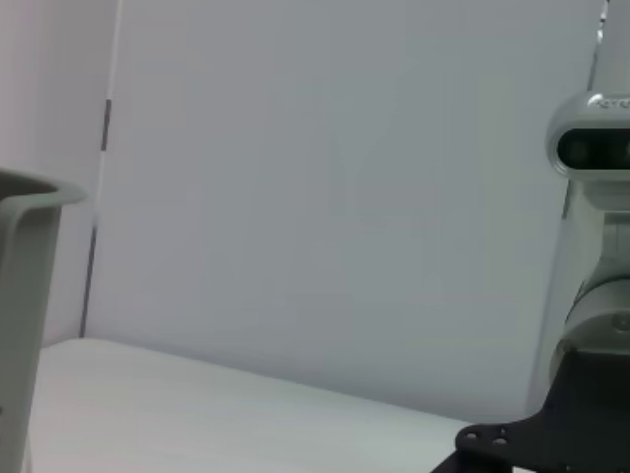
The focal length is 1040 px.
Give the depth of point (512,95) relative to the camera.
Answer: It's about 837 millimetres away.
is point (7,401) nearer to camera compared to point (274,410)
(Y/N)
Answer: Y
Give me the range from the camera to point (187,403).
Answer: It's about 797 millimetres away.
What's the distance to point (466,194) from the camera position?
Answer: 854 millimetres, roughly.
